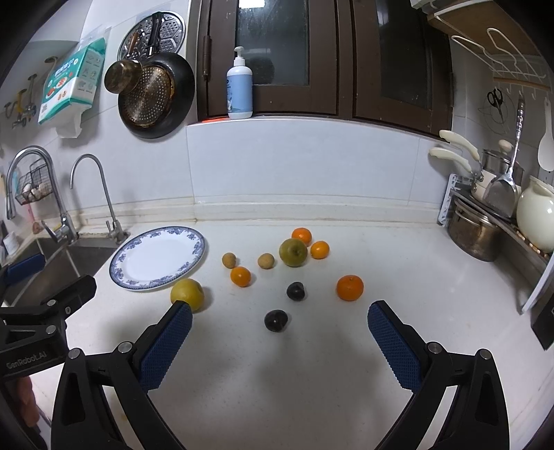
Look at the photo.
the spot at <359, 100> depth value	44 cm
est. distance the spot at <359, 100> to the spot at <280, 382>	61 cm
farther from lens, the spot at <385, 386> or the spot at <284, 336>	The spot at <284, 336>
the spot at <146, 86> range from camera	32 cm
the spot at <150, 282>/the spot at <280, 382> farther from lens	The spot at <150, 282>
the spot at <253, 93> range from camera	44 cm
